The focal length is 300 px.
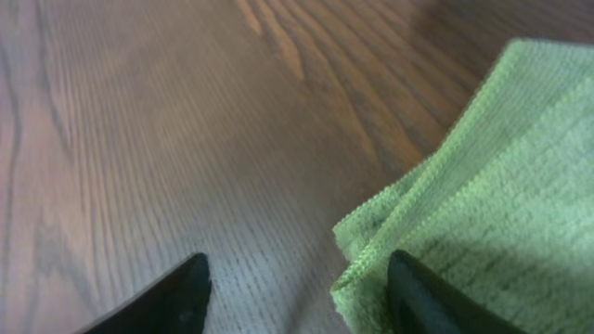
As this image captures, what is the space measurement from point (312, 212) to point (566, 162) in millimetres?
104

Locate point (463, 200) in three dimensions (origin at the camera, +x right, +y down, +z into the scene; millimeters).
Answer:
(62, 13, 110)

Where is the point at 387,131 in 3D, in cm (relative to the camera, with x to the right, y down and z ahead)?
(4.9, -1.8, 15.9)

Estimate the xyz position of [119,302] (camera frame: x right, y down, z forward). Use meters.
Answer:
(-0.104, 0.081, 0.177)

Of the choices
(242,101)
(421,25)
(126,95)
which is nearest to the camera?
(421,25)

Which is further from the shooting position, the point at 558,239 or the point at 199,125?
the point at 199,125

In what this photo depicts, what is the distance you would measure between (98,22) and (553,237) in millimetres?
404

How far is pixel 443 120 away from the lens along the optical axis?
15.1cm

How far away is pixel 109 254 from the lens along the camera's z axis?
19.3cm

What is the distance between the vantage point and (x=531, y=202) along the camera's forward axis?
0.344ft

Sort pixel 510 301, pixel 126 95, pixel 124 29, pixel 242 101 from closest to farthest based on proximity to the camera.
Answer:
pixel 510 301
pixel 242 101
pixel 126 95
pixel 124 29

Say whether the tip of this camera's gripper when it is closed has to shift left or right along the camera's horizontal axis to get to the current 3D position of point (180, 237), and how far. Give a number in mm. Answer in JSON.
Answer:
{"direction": "left", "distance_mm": 68}

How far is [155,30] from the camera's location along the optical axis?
0.892 ft

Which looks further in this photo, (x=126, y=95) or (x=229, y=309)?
(x=126, y=95)

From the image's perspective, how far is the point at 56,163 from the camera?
0.817 ft

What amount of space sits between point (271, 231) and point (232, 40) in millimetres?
152

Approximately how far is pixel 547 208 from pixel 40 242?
0.302 m

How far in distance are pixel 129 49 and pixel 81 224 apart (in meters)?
0.161

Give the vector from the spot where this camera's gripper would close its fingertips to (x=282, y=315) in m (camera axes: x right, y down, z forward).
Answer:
(-0.005, 0.037, 0.048)

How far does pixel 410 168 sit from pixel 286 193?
2.59 inches

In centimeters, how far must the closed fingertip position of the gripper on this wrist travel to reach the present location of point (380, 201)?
5.0

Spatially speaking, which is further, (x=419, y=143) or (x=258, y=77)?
(x=258, y=77)

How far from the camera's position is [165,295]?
0.069 meters

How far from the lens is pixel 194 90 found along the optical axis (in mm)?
223

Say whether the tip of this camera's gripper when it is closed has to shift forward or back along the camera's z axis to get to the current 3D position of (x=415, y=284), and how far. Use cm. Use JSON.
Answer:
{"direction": "back", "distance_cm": 2.3}

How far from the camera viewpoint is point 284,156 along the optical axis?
0.575ft

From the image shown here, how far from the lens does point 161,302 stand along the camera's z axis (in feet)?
0.219
